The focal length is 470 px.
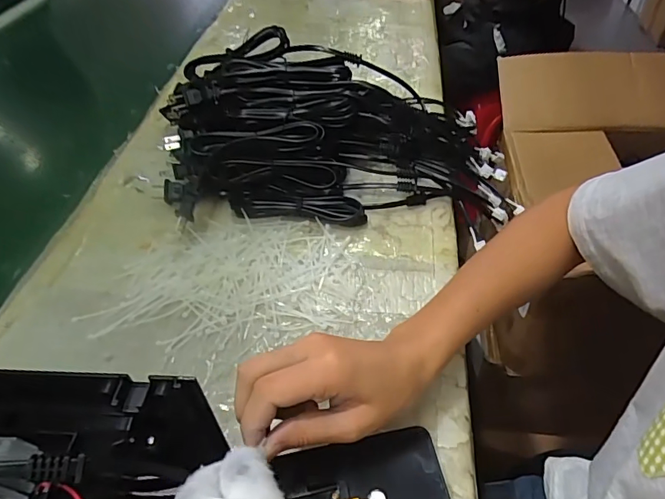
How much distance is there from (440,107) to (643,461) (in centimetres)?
52.6

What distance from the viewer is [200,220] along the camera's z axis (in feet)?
1.707

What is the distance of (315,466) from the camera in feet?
1.047

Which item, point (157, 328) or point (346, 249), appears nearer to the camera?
point (157, 328)

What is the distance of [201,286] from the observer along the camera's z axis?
1.487 ft

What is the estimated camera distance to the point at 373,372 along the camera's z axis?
283 millimetres

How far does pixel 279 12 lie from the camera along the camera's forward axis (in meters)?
0.959

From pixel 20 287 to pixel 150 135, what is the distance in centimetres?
26.0

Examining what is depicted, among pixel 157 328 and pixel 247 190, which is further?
pixel 247 190

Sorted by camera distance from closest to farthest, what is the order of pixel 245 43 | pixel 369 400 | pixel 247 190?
pixel 369 400
pixel 247 190
pixel 245 43

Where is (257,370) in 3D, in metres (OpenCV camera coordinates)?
(-0.044, 0.072, 0.279)

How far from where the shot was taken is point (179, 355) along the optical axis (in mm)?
405

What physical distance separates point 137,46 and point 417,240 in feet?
4.774

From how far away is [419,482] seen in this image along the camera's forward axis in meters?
0.311

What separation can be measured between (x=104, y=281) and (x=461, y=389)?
1.138 ft

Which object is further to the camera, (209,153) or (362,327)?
(209,153)

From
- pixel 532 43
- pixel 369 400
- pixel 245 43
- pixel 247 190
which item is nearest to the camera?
pixel 369 400

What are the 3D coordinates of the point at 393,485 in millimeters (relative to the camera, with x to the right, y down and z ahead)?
(42, 162, 311)

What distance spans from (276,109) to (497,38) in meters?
0.972

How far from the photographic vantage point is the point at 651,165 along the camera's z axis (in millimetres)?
333

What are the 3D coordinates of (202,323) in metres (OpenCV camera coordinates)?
(-0.114, 0.066, 0.425)

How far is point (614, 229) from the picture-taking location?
1.112 ft

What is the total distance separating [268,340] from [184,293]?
0.318 ft
